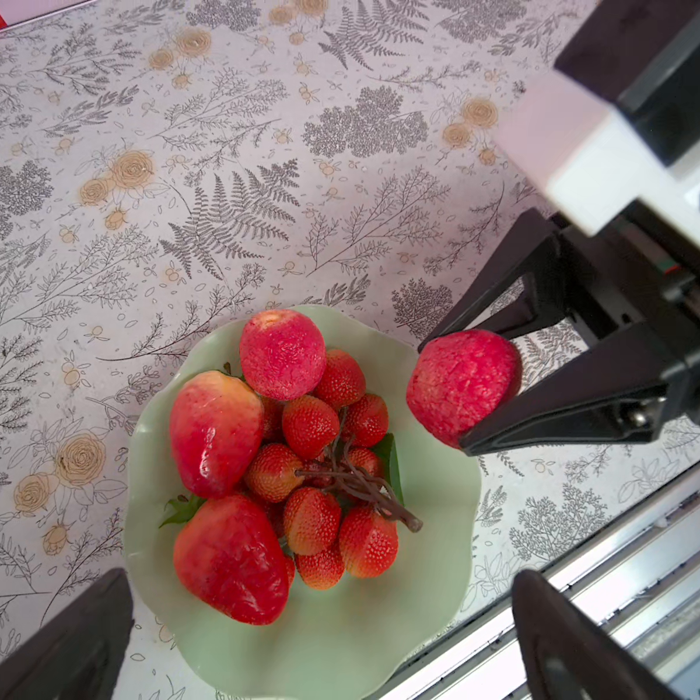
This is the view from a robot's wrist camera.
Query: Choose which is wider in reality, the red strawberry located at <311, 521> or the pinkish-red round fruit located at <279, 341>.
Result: the pinkish-red round fruit
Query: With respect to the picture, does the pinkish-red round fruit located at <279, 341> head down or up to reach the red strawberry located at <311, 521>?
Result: down
